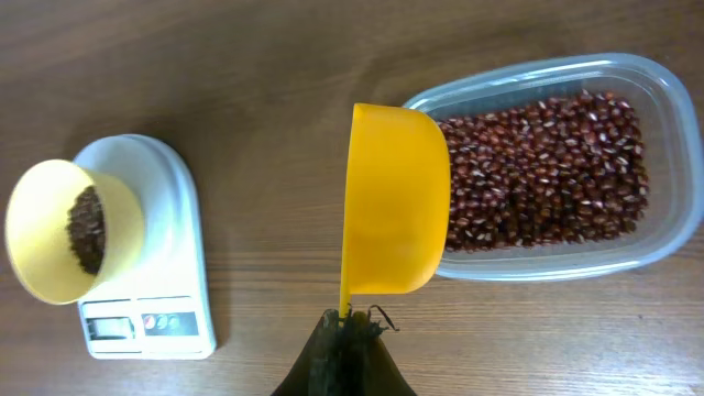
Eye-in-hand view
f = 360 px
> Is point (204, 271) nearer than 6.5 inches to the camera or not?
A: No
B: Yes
A
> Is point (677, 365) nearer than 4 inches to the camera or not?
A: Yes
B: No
B
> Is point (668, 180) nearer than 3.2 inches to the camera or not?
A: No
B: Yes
A
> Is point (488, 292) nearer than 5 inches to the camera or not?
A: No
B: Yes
A
